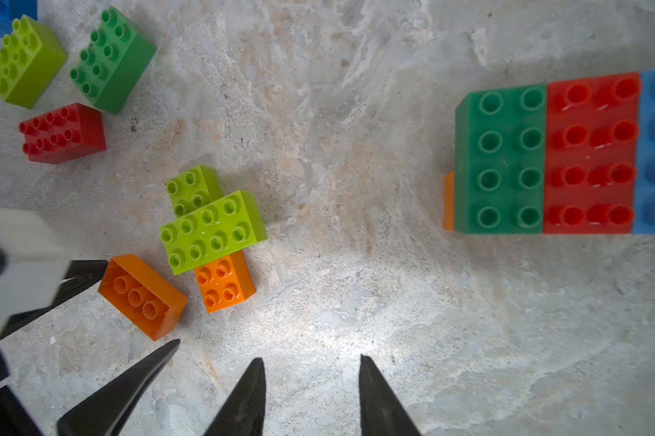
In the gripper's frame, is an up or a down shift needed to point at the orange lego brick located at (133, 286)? down
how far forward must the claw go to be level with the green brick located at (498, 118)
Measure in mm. 63 millimeters
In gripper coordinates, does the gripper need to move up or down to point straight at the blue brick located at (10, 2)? up
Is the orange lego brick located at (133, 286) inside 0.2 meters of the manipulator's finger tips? yes
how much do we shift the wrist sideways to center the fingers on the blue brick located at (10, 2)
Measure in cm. left by 26.7 centimeters
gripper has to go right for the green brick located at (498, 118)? yes
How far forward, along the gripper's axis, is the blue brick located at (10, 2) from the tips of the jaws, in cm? 21.8 centimeters
